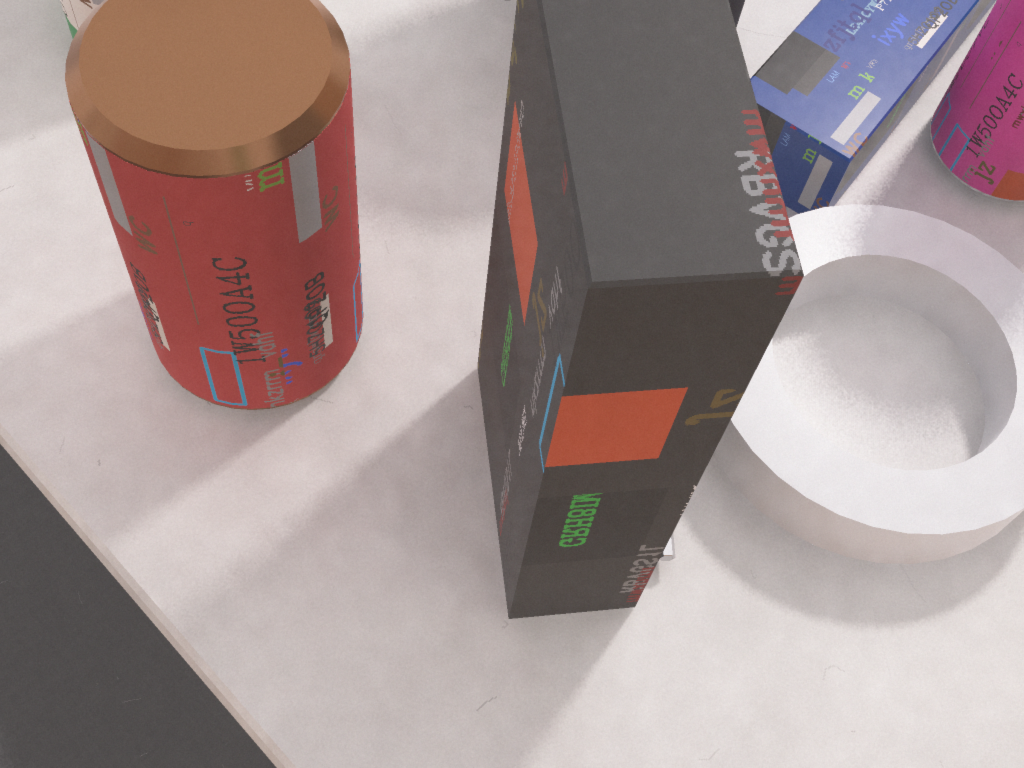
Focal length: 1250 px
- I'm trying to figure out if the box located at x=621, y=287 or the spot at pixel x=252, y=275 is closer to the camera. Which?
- the box located at x=621, y=287
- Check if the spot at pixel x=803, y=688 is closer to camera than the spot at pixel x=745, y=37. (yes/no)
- yes
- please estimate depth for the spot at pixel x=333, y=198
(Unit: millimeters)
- around 314 millimeters
